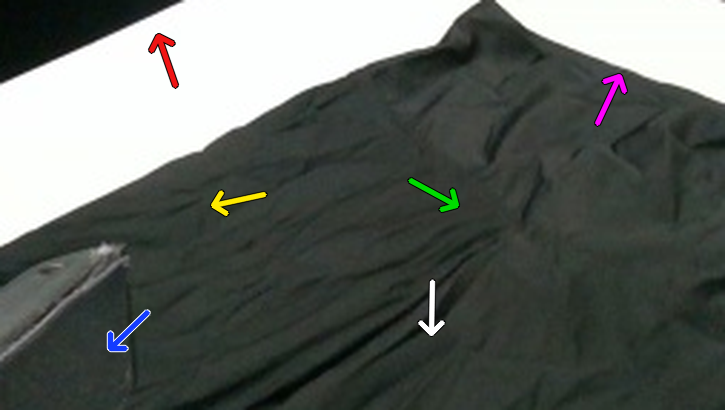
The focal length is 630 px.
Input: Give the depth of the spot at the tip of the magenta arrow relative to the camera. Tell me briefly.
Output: Approximately 35.0cm.
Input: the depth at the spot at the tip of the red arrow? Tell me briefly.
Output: 49.8cm from the camera.
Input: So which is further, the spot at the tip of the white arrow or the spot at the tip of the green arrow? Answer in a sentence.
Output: The spot at the tip of the green arrow is deeper.
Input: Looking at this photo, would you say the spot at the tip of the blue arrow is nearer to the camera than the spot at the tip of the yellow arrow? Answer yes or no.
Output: yes
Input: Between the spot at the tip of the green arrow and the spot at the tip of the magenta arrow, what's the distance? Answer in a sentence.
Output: It's about 13.8cm.
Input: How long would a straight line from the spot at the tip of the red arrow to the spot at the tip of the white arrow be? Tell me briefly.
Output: Around 36.6cm, point to point.
